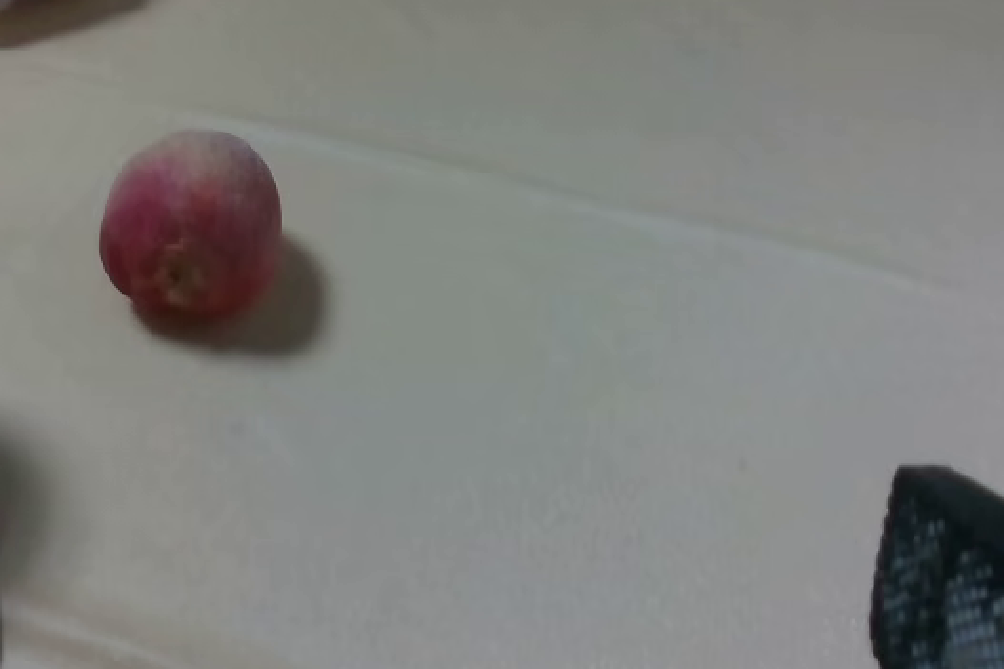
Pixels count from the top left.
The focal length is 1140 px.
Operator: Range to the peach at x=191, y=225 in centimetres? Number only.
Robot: 41.5
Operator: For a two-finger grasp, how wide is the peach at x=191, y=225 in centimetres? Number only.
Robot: 6.6
